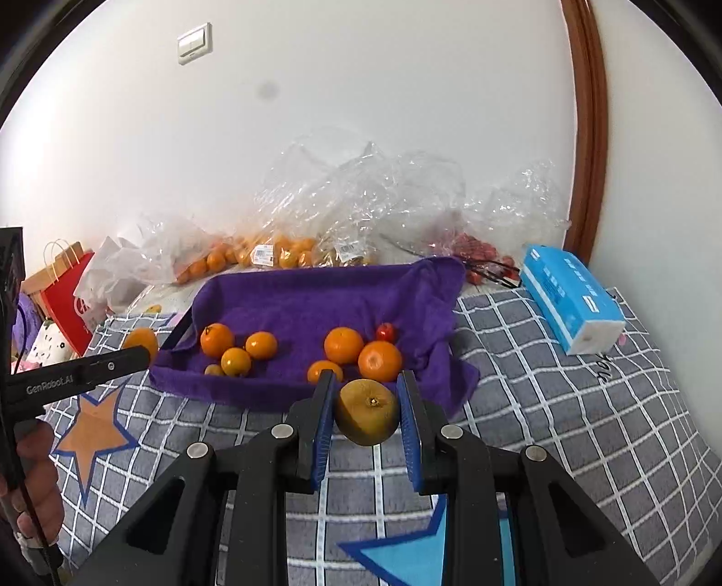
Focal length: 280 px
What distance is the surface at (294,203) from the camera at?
18.5 inches
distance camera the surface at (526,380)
9.2 inches
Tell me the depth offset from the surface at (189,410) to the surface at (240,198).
11.4 inches
